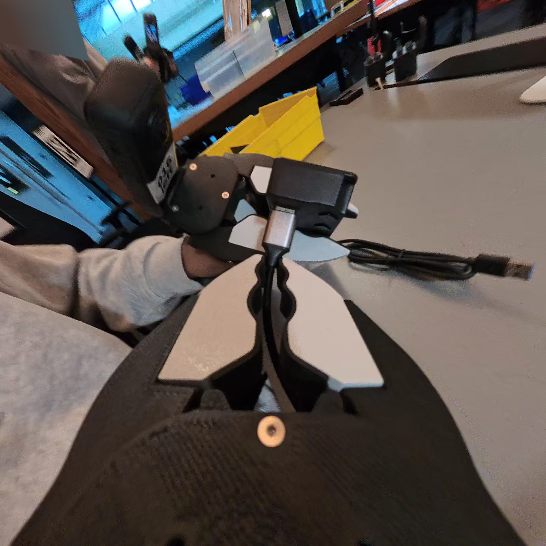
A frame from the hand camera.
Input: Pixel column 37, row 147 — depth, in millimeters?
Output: 4301 millimeters or so.
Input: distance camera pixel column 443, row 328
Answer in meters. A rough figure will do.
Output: The depth is 0.18 meters.
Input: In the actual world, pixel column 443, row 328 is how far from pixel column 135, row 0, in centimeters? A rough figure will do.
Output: Best guess: 698 centimeters.
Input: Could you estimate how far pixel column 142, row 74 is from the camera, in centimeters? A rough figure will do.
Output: I'd estimate 11 centimeters.
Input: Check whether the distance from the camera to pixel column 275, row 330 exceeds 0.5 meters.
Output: No.
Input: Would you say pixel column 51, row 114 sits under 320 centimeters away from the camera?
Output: Yes.
